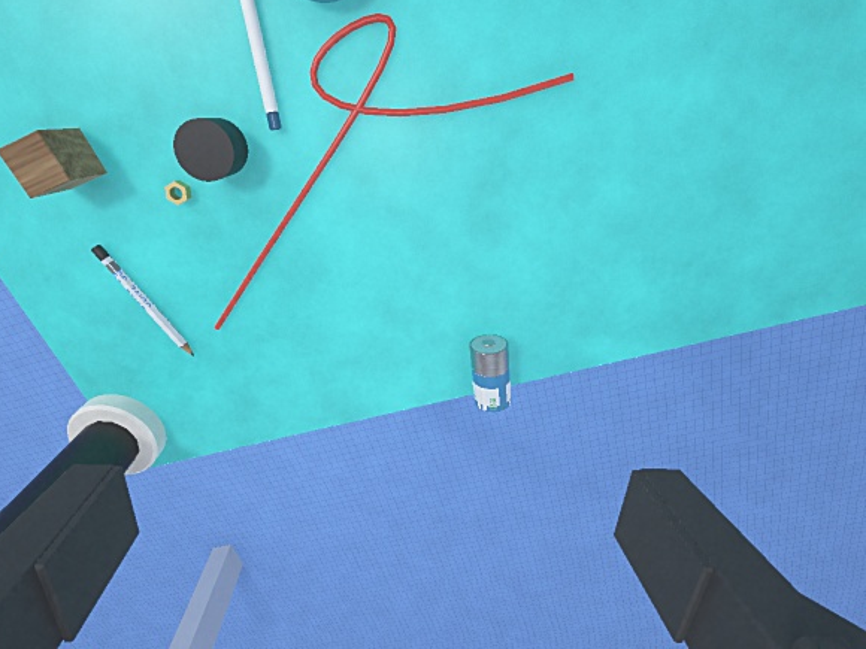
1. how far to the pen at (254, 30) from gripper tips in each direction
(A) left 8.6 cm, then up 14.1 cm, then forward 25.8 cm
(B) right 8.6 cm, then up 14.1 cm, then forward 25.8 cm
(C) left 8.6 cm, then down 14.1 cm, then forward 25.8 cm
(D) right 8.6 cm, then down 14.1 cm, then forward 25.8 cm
A
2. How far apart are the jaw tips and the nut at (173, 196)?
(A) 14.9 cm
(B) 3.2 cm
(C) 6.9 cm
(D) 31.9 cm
D
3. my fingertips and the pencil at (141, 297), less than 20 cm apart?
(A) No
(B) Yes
A
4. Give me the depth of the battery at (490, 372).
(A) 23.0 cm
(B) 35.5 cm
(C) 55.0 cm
B
